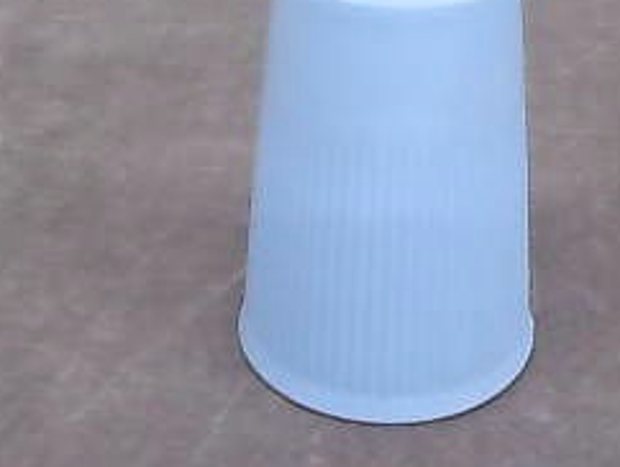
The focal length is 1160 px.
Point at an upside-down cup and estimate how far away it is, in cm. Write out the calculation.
Location: (390, 170)
Opposite edges: (252, 171), (526, 171)
Apparent size = 526 − 252 = 274 px
Physical size ≈ 6.8 cm
Distance from the camera = focal length × physical size ÷ apparent size = 1160 × 6.8 ÷ 274 = 28.8 cm
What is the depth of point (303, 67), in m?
0.26
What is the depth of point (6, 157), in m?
0.40
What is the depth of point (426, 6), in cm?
24.7
